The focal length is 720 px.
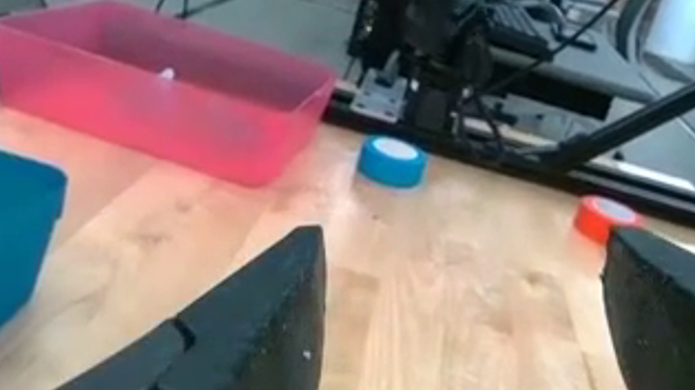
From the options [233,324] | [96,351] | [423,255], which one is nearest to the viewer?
[233,324]

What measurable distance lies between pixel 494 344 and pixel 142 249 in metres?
0.226

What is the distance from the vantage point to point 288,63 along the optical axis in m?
0.718

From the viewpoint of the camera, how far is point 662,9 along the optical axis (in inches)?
187.49

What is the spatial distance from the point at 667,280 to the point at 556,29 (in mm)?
1247

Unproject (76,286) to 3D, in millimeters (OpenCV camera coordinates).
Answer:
(-147, 49, 406)

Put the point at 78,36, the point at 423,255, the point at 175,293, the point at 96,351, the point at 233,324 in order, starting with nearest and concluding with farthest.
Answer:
1. the point at 233,324
2. the point at 96,351
3. the point at 175,293
4. the point at 423,255
5. the point at 78,36

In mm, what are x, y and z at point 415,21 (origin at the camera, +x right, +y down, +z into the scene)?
(58, -150, 603)

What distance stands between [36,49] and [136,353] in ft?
1.813

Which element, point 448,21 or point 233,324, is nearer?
point 233,324

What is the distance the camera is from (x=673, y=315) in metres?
0.083

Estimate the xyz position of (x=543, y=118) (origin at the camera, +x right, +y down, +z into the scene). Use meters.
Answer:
(0.298, -0.116, 1.065)

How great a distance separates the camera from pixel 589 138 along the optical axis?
0.728m

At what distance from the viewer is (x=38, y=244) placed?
0.363m

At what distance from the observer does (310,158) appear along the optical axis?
2.155 feet

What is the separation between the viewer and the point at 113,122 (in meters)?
0.573

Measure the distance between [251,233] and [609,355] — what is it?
25.4 centimetres

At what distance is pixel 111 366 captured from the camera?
0.069 metres

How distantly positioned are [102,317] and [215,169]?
201mm

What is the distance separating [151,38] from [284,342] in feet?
2.296

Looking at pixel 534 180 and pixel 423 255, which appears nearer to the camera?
pixel 423 255

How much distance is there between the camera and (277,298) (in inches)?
3.24

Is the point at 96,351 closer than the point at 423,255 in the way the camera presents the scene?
Yes
